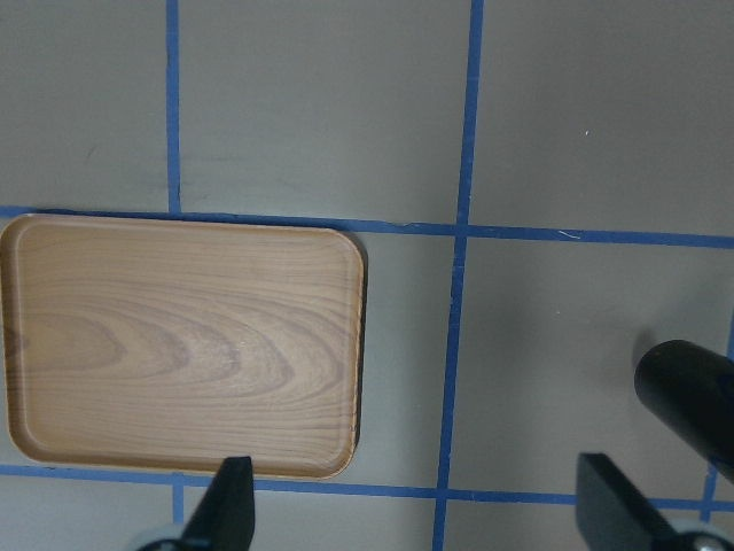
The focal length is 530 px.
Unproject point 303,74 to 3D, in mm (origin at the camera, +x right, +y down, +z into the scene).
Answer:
(-54, -166, 434)

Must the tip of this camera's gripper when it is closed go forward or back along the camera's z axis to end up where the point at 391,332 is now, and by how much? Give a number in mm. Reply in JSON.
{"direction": "forward", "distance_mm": 305}

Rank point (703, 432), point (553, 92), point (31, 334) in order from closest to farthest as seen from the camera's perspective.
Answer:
1. point (703, 432)
2. point (553, 92)
3. point (31, 334)

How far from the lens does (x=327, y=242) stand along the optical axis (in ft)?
1.484

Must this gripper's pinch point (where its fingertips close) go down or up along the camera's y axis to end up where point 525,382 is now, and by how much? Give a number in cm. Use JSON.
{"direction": "down", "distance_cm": 3.6}

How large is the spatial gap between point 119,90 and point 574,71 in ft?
1.218

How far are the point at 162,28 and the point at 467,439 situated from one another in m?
0.434

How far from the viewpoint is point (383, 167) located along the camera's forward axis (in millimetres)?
444

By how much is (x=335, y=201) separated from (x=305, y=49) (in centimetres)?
12.4

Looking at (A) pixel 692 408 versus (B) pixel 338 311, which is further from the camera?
(B) pixel 338 311

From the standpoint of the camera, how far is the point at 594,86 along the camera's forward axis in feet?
1.414

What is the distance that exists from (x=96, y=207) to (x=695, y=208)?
50.5 cm

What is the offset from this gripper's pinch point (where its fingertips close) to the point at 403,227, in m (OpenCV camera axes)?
(0.016, -0.100, 0.291)

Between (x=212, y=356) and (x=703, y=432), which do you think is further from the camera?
(x=212, y=356)

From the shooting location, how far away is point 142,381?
474 millimetres

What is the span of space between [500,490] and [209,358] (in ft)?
0.950

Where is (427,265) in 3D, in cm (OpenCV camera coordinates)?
(4.9, -1.0, 45.6)

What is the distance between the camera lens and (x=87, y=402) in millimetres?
478

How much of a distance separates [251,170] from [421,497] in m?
0.330

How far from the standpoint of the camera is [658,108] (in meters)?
0.433

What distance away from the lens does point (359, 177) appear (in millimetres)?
446

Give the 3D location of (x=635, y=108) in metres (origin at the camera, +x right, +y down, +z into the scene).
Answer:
(0.217, -0.138, 0.433)

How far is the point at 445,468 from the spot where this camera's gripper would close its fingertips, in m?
0.349

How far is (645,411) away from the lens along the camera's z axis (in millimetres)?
473

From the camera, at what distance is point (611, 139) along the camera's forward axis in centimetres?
43.7

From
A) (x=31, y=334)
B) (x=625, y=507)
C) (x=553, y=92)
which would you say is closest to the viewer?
(x=625, y=507)
